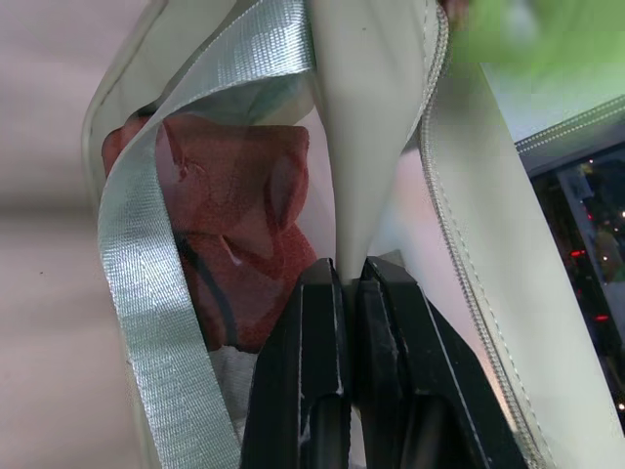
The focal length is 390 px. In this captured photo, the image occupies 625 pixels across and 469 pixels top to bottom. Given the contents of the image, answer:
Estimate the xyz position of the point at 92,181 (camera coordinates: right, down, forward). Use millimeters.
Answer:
(-98, -24, 173)

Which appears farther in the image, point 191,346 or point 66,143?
point 66,143

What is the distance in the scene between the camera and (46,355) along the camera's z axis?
0.470 ft

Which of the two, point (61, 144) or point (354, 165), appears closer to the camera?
point (354, 165)

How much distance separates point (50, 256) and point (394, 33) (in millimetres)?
151

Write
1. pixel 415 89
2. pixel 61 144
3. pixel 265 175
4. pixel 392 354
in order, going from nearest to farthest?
1. pixel 392 354
2. pixel 415 89
3. pixel 265 175
4. pixel 61 144

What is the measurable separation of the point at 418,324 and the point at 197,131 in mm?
97

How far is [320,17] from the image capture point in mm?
83

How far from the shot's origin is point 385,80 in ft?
0.276

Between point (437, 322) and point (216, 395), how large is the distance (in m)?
0.074

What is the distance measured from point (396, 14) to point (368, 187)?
4.2 cm

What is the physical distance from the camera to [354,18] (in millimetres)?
84

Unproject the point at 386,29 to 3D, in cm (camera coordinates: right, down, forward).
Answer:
(1.8, -4.6, 8.6)

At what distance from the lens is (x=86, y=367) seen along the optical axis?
0.149 meters

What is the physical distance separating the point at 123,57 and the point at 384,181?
0.135 metres

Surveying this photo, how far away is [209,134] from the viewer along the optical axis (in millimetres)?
128

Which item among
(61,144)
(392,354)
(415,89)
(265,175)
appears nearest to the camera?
(392,354)

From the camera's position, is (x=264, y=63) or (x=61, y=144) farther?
(x=61, y=144)

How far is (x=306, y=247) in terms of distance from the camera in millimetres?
128

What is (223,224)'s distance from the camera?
0.127 meters

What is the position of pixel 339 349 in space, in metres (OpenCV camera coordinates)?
(0.005, 0.019, 0.063)

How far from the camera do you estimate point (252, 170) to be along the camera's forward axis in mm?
128
